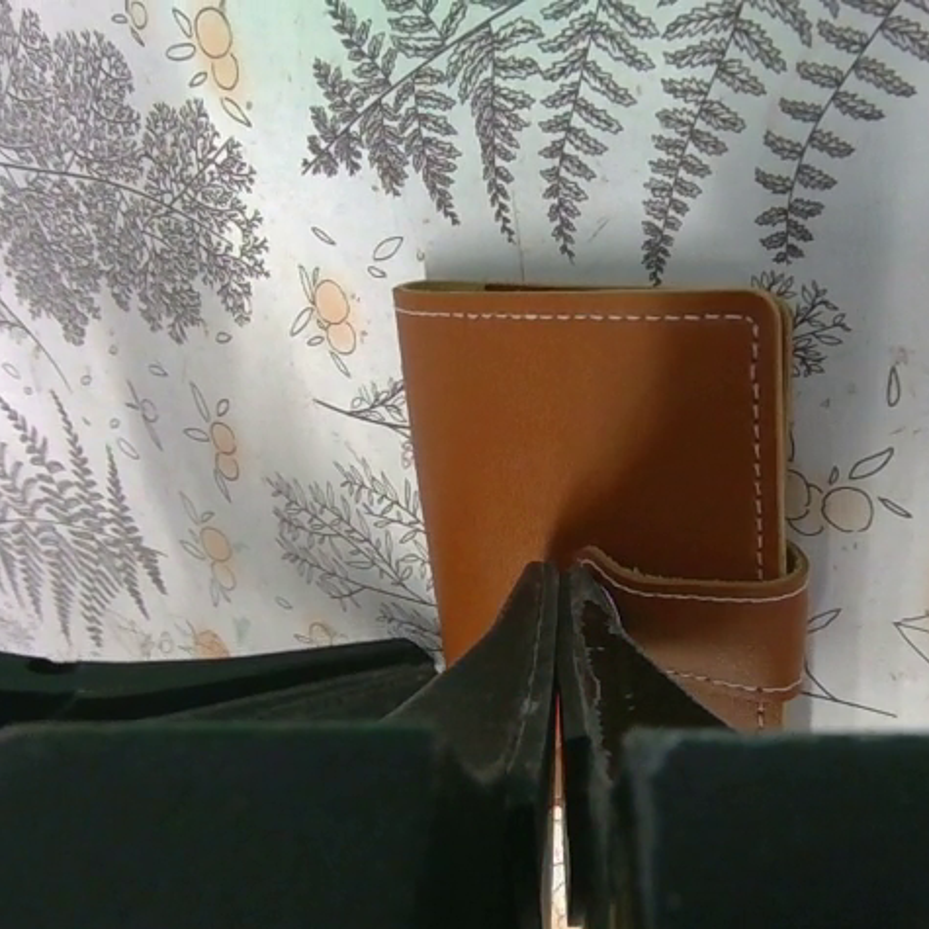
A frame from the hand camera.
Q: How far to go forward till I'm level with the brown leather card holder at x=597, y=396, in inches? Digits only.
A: 0.5
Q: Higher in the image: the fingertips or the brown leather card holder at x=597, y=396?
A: The brown leather card holder at x=597, y=396.
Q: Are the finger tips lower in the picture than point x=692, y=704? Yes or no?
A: No.
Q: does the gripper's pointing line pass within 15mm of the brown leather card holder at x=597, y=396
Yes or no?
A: No.
